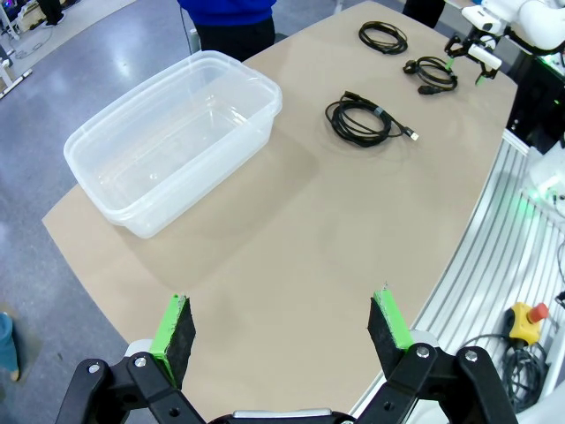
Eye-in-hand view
How big is the depth gap between pixel <29, 233> and pixel <174, 92>? Give it in centimeters. Tell me briefly.
Around 84.1 centimetres deeper.

How much distance separates the camera from pixel <488, 63>? Give it in centimeters. Tell me briefly.
Estimated at 54.2 centimetres.

Determine the distance from pixel <488, 63> to pixel <29, 233>. Give it in centimeters. Tell me briefly.
207.8 centimetres

